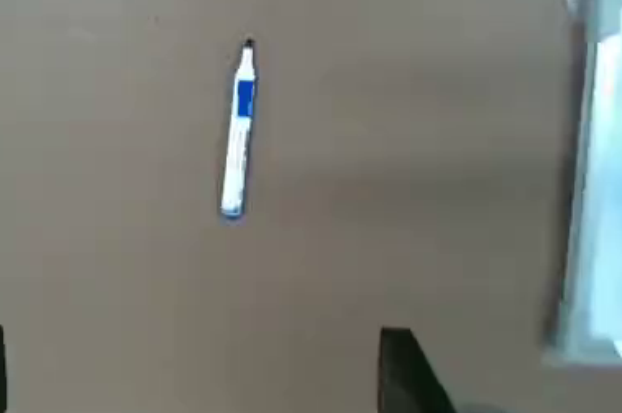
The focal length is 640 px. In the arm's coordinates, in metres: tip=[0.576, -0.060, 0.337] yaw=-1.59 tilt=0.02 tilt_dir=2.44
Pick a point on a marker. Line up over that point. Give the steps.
Marker: pixel (243, 105)
Going straight down, the gripper lands at: (230, 136)
Gap right in the image ~ 0.010 m
Gap up in the image ~ 0.024 m
Image right, in the arm's axes = (cos(yaw), sin(yaw)) = (cos(-1.59), sin(-1.59)) = (-0.019, -1.000)
Image up, in the arm's axes = (-sin(yaw), cos(yaw)) = (1.000, -0.019)
Move = gap right * image right + gap up * image up = 0.010 * (-0.019, -1.000) + 0.024 * (1.000, -0.019) = (0.024, -0.010) m
New position = tip + move = (0.576, -0.060) + (0.024, -0.010) = (0.600, -0.070) m
Length of the move = sqrt(0.024**2 + (-0.010)**2) = 0.026 m
Lined up before the move (within 0.02 m)? 0.026 >= 0.02, so no
